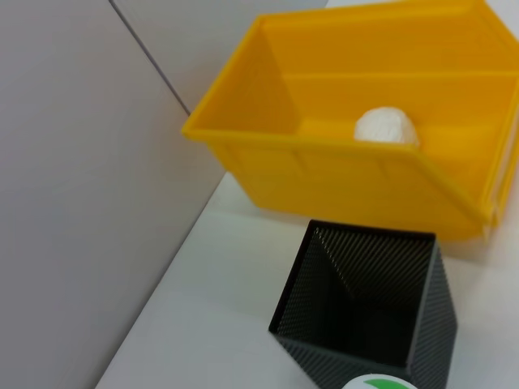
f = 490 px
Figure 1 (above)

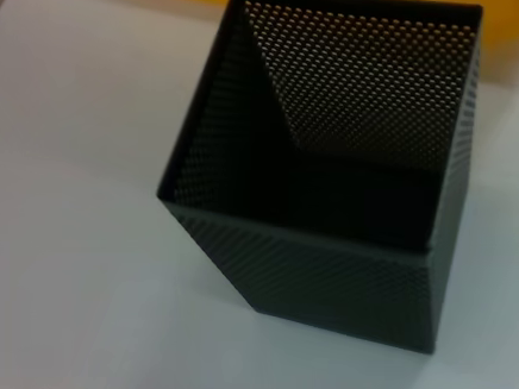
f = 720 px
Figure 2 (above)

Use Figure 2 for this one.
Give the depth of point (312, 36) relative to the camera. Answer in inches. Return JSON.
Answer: {"value_in": 8.8}
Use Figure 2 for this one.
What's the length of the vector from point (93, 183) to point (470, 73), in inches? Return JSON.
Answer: {"value_in": 7.5}
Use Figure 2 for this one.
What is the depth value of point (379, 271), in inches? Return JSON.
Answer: {"value_in": 7.3}
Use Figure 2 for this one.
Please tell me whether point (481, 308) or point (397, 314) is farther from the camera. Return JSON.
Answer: {"value": "point (481, 308)"}
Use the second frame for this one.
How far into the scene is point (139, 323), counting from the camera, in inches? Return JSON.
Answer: {"value_in": 11.5}
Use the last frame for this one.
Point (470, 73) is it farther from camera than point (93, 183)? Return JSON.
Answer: {"value": false}
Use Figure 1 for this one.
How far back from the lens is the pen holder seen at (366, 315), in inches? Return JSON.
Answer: {"value_in": 13.8}
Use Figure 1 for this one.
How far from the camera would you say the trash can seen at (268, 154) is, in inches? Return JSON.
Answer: {"value_in": 14.1}
